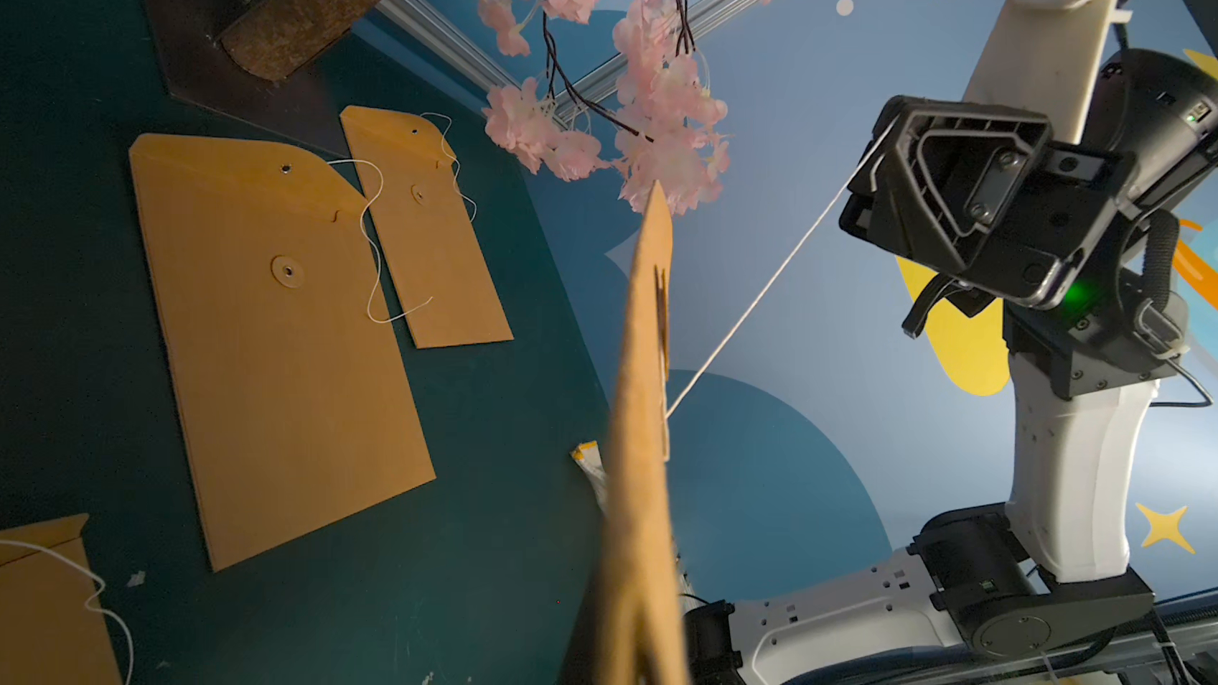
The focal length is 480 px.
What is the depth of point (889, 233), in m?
0.201
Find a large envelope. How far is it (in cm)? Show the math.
Location: (287, 372)
Opposite edges: (233, 140), (324, 525)
Apparent size = √((324 - 233)² + (525 - 140)²) = 396 px
True size ≈ 24.1 cm
Distance from the camera = focal length · true size / apparent size = 480 · 24.1 / 396 = 29.2 cm
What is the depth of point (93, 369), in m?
0.233
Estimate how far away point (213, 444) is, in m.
0.265
